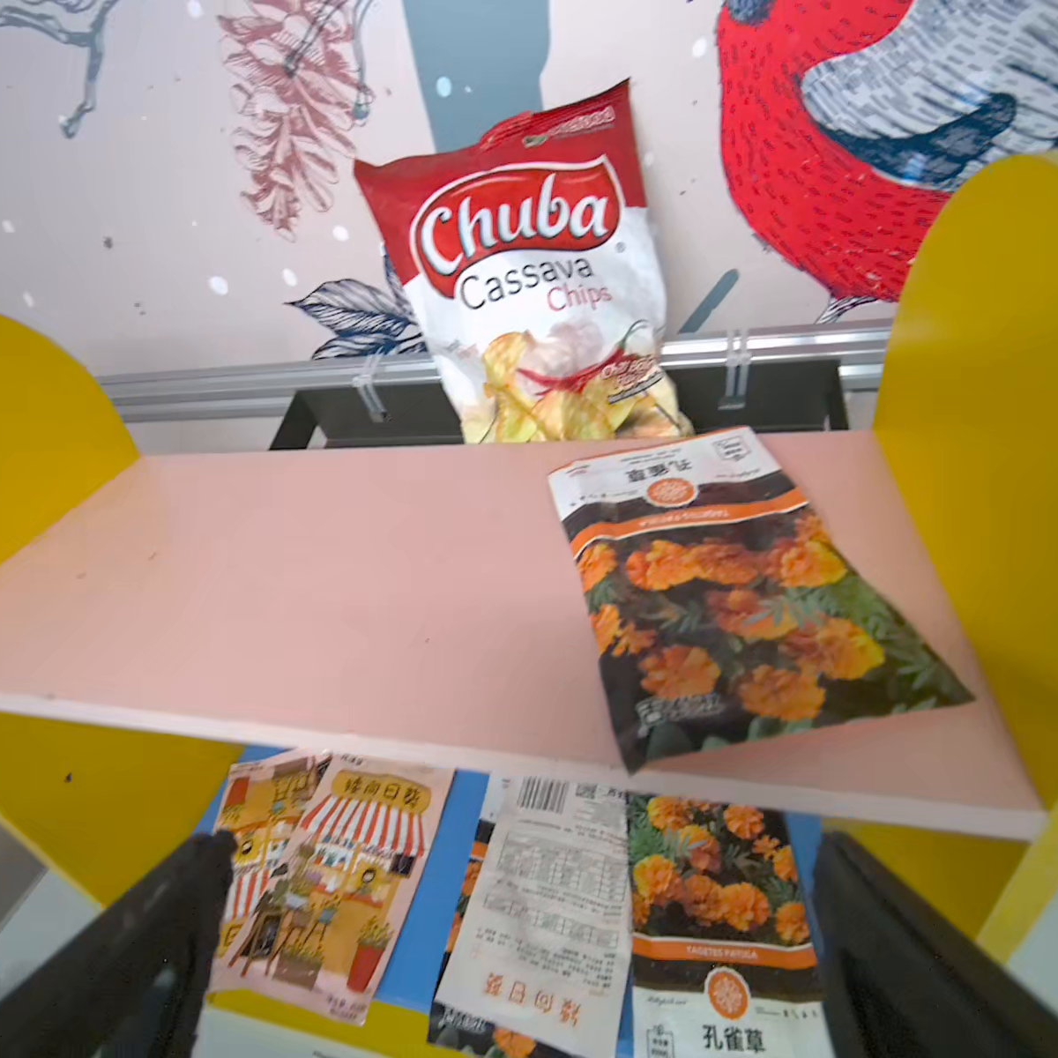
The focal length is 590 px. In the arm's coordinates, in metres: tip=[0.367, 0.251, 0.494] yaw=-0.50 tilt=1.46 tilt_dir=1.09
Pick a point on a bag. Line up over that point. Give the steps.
Bag: at (512, 222)
Spot straight below the gripper: (558, 1048)
Error right in the image ≈ 0.002 m
Error up in the image ≈ 0.340 m
Image right, in the arm's axes = (cos(yaw), sin(yaw)) = (cos(-0.50), sin(-0.50)) = (0.878, -0.479)
Image up, in the arm's axes = (-sin(yaw), cos(yaw)) = (0.479, 0.878)
Move = error right × image right + error up × image up = 0.002 × (0.878, -0.479) + 0.340 × (0.479, 0.878) = (0.165, 0.298) m
Target = tip + move = (0.367, 0.251) + (0.165, 0.298) = (0.532, 0.549) m
Length of the move = √(0.165² + 0.298²) = 0.341 m
Lined up before moving (within 0.02 m)? 0.341 ≥ 0.02, so no
